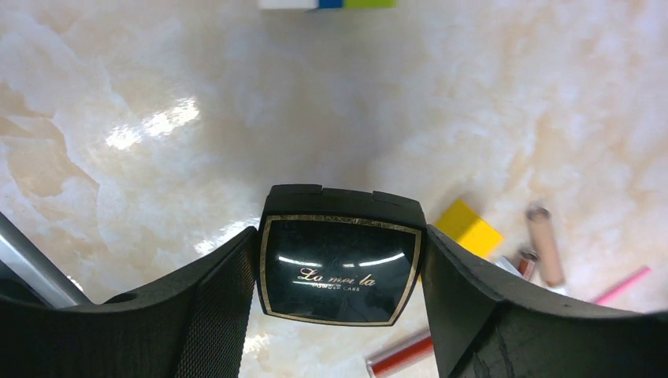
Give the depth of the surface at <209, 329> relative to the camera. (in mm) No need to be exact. 83 mm, roughly.
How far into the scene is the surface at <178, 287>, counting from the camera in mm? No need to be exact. 80 mm.
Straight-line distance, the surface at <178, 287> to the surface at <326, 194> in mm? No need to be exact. Roughly 66 mm in a straight line.
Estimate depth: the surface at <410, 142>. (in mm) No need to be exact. Somewhere near 181 mm.
